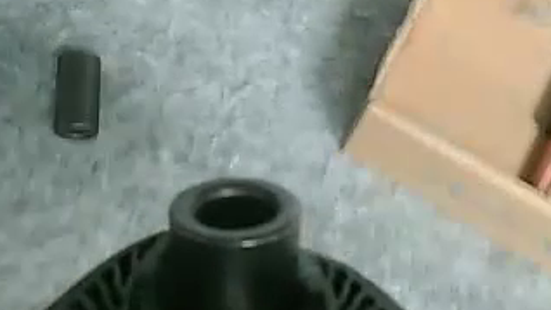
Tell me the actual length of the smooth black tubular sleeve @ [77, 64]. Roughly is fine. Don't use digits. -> four centimetres
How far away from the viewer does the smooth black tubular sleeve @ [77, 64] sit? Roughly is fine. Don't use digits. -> thirty-two centimetres
